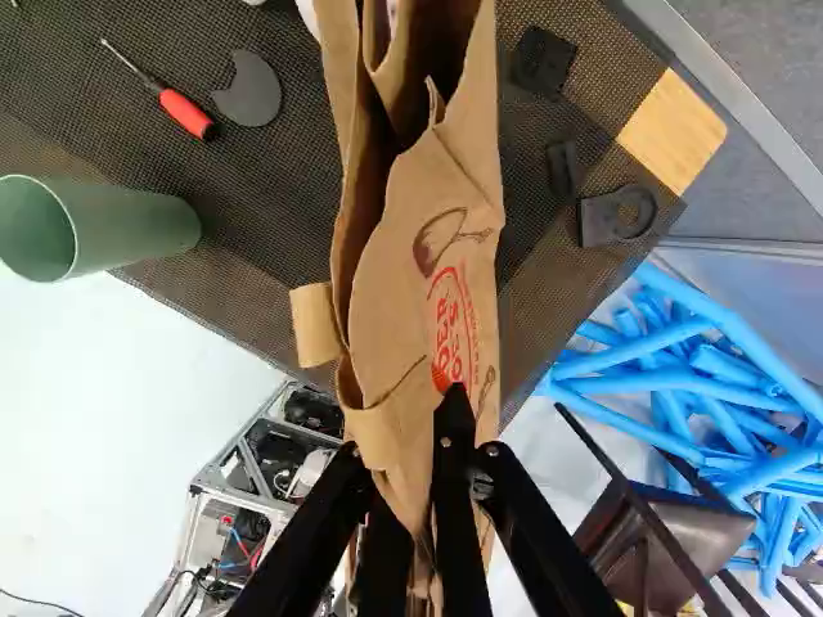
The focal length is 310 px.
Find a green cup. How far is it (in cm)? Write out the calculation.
Pixel: (121, 221)
Edge pixels: (100, 185), (100, 270)
Size in the image = 270 - 185 = 85 px
Physical size ≈ 7.8 cm
Distance = focal length × physical size / size in the image = 310 × 7.8 / 85 = 28.4 cm
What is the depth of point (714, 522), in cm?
82.6
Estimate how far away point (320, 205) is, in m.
0.39
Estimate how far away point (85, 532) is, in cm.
131.4
